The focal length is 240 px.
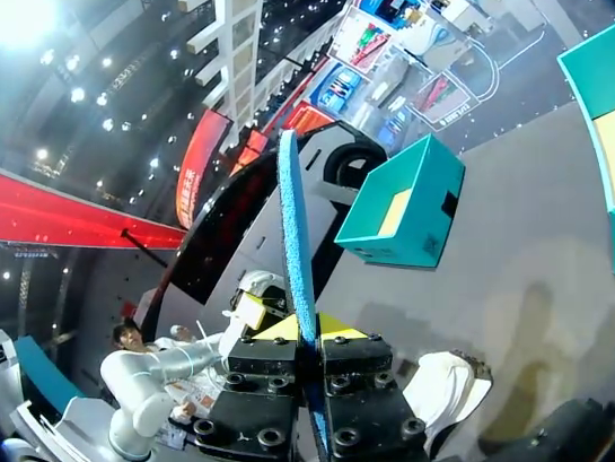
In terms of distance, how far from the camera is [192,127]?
6125mm

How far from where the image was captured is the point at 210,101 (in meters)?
6.01

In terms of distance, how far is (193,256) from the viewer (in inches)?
99.90

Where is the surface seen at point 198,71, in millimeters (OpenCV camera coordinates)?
(-2997, -4315, 4974)

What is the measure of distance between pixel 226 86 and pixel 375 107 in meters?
4.46

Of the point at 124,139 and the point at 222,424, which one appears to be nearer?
the point at 222,424

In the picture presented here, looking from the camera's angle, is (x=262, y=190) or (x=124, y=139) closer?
(x=262, y=190)

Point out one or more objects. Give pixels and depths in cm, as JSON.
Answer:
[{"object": "insole", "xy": [295, 238], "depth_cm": 9.9}]

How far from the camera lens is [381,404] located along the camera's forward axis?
61 mm

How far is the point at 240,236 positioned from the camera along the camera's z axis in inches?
104.07

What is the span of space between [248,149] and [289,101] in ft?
7.19

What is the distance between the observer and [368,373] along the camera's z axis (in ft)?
0.25

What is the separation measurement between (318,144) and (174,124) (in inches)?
196.41

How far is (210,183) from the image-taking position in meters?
6.41

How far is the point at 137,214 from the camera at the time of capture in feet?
18.88

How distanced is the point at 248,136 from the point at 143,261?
4911 mm

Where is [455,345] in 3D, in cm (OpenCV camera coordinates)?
(25.1, 19.5, 31.8)

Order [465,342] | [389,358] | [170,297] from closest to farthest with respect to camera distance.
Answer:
[389,358] → [465,342] → [170,297]
